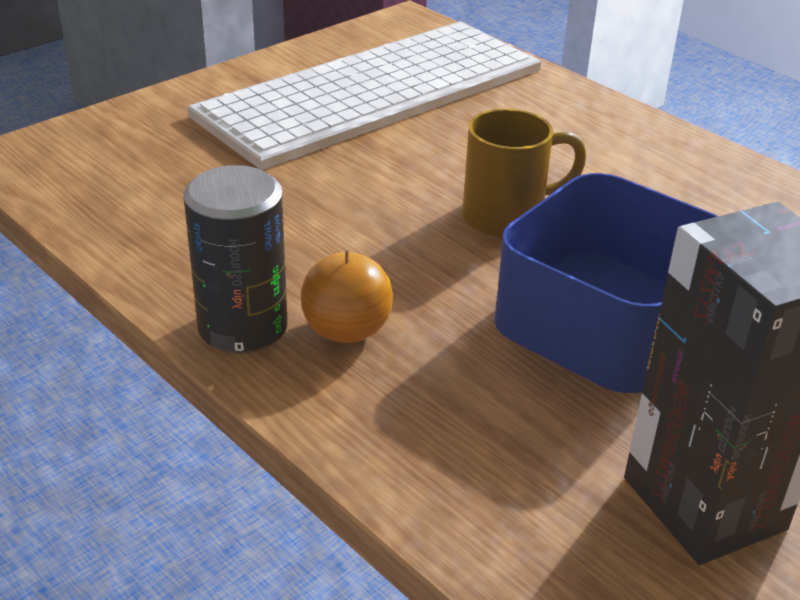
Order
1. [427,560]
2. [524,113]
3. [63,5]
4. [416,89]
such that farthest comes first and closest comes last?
1. [63,5]
2. [416,89]
3. [524,113]
4. [427,560]

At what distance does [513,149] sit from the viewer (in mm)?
864

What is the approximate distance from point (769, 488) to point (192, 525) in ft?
4.390

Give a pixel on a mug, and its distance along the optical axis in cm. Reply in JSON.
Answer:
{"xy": [511, 170], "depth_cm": 87.6}

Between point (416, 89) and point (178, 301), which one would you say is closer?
point (178, 301)

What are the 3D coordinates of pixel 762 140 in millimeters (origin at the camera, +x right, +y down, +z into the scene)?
(981, -431, 2942)

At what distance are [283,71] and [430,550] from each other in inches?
25.99

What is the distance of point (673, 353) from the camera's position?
61.2 cm

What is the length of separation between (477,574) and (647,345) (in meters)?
0.206

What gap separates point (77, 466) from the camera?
1.910 metres

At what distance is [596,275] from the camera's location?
2.850ft

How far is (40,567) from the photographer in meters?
1.733

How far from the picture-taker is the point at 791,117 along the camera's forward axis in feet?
10.022

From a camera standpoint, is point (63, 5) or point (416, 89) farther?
point (63, 5)

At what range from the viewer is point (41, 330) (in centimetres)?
220.8

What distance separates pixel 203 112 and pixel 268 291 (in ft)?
1.158

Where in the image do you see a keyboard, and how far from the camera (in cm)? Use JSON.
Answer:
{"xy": [359, 93], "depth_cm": 108.4}

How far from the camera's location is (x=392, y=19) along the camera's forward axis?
1.276 m

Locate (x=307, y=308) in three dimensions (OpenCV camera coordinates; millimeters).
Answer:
(-66, 6, 772)
